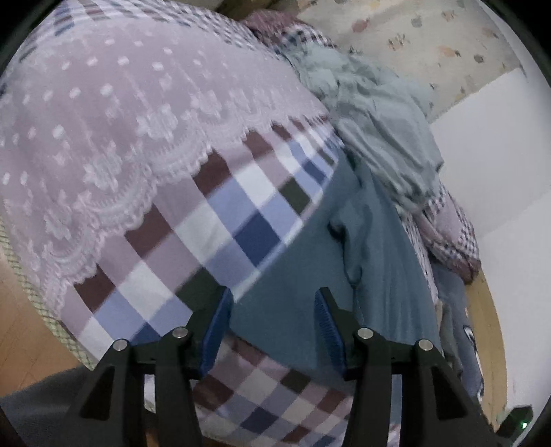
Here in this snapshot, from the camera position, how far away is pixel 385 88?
48.5 centimetres

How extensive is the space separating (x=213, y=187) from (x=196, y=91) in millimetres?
76

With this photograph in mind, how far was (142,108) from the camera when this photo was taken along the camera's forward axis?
89 millimetres

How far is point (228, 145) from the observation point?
11.9 centimetres

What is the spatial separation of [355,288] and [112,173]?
184 millimetres

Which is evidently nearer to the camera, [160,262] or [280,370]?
[160,262]

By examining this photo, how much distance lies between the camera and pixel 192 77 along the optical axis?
4.48 inches

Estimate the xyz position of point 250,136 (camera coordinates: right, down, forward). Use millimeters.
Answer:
(-14, -70, 134)

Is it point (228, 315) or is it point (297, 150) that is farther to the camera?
point (297, 150)

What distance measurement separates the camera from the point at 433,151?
492 millimetres

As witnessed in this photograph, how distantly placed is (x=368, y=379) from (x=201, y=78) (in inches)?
7.76

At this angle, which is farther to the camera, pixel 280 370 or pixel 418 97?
pixel 418 97

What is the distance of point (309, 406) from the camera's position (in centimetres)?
12.9

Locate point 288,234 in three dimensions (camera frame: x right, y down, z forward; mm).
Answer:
(10, -2, 131)

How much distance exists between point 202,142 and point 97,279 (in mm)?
94

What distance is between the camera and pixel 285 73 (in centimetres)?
42.7

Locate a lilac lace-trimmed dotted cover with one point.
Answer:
(103, 138)

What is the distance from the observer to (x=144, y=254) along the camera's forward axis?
0.300 ft
